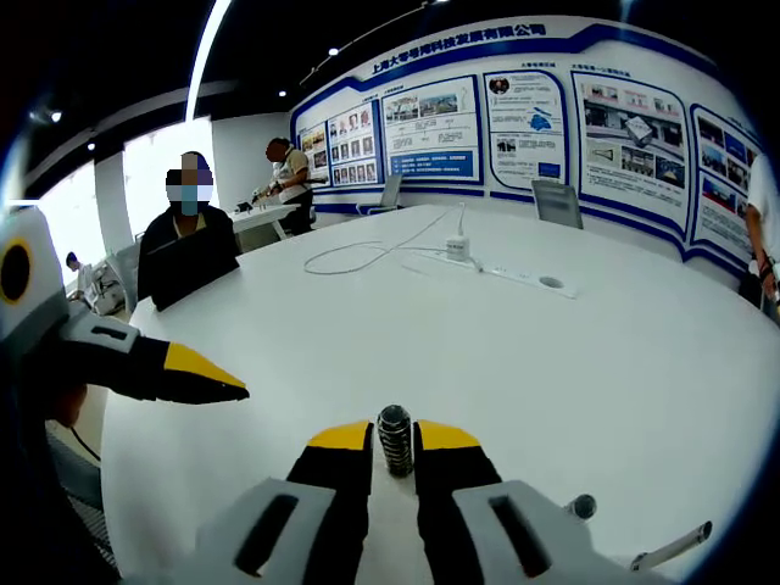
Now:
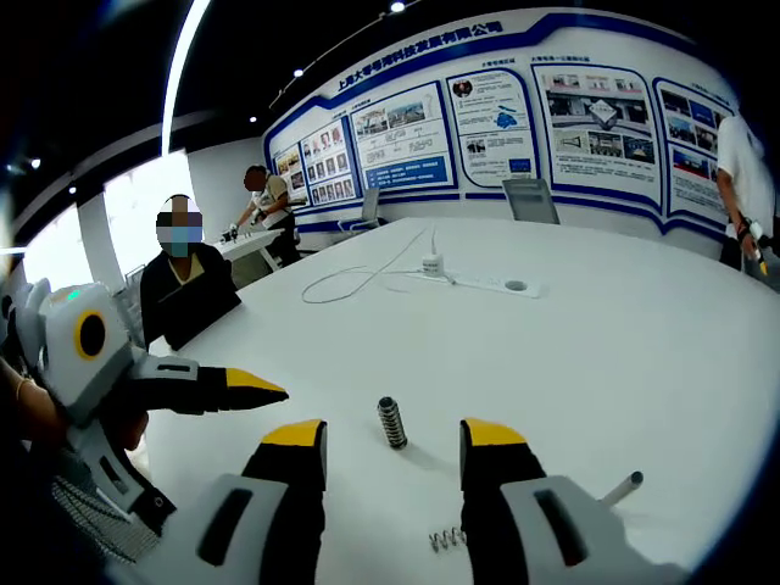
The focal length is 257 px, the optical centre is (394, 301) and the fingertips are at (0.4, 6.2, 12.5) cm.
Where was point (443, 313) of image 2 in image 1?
[466, 300]
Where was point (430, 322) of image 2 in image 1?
[451, 308]
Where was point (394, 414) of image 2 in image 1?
[402, 434]
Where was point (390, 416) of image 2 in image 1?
[397, 435]
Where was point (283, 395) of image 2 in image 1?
[240, 390]
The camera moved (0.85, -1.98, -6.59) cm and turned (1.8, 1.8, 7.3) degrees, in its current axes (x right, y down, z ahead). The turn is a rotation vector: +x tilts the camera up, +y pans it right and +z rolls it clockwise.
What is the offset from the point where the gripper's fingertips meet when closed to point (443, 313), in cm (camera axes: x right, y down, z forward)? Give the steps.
In image 1: (466, 300)
Lens distortion: too large to triangulate
Depth by eye ≈ 38.2 cm
Right of the camera = (x - centre x) * depth / focal length = (443 - 394) * 38.2 / 257 = 7.3 cm
Down from the camera = (y - centre y) * depth / focal length = (313 - 301) * 38.2 / 257 = 1.8 cm
Offset = (right, down, depth) - fingertips = (7.3, 1.8, 38.2) - (0.4, 6.2, 12.5) = (6.9, -4.4, 25.7) cm
Between the fingers? no
